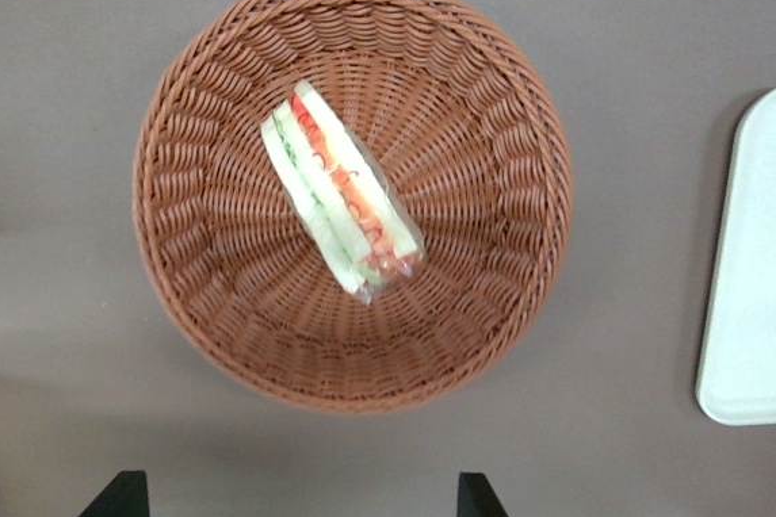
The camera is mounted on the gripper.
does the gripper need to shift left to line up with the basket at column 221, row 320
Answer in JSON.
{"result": true}

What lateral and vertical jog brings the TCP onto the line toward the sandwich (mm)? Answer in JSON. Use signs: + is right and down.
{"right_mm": 10, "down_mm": -95}

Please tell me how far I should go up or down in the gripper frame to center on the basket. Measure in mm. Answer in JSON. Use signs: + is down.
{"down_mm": -6}

